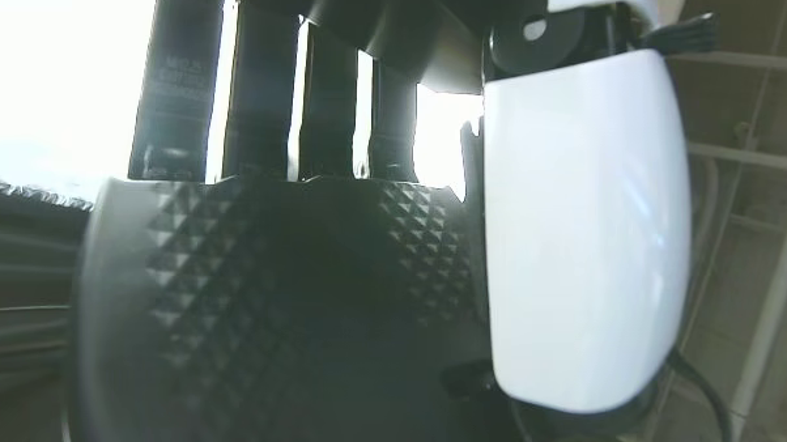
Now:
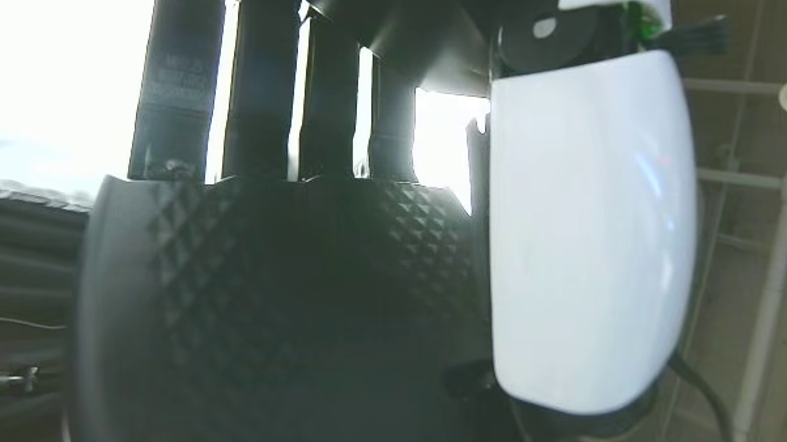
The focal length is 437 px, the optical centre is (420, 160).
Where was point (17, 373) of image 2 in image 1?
out of view
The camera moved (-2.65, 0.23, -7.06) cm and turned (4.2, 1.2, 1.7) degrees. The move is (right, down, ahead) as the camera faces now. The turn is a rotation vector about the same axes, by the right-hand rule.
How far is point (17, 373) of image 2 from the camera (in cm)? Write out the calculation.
Match in image 1: out of view, so can't triangulate
Depth by eye ≈ 43.3 cm
